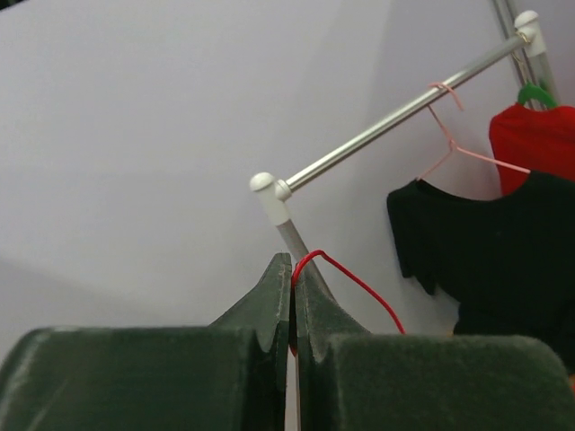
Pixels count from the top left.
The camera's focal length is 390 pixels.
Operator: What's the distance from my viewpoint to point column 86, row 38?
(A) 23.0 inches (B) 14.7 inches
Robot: A
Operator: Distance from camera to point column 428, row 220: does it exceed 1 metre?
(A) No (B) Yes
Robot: A
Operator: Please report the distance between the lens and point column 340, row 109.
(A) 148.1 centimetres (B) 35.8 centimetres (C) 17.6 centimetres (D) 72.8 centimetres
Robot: D
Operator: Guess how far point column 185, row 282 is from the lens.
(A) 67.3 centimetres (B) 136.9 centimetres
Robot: A
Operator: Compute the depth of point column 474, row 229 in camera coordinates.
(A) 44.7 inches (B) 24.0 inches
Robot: B
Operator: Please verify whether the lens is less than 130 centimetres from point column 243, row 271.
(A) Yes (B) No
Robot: A
